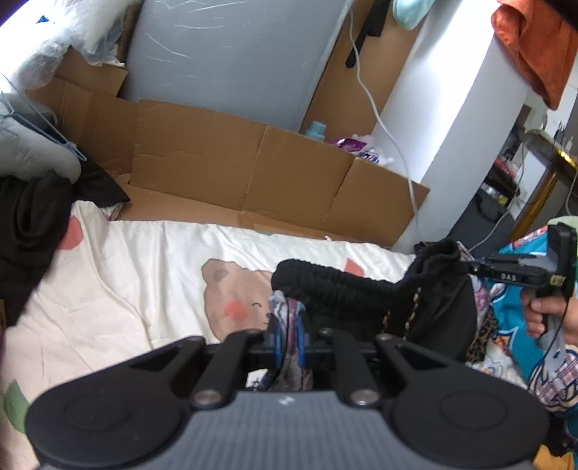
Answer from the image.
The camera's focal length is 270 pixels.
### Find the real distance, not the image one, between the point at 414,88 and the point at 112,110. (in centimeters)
Approximately 84.1 cm.

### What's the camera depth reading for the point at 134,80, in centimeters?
Approximately 43.6 cm.

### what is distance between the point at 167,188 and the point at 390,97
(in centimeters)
Approximately 78.0 cm.

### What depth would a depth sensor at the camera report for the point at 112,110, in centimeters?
Approximately 43.8 cm.

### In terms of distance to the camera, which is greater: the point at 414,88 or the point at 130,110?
The point at 414,88.

